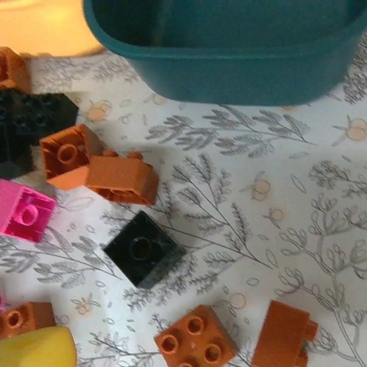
what's the in-plane offset to the brown brick at pixel [196, 345] from the tool tip's line
In cm, please.
Answer: Left 1.6 cm, then down 6.3 cm.
In the approach direction, what's the distance between the fingertips and the brown brick at pixel [196, 345]? In cm, please.
Answer: 5.9 cm.
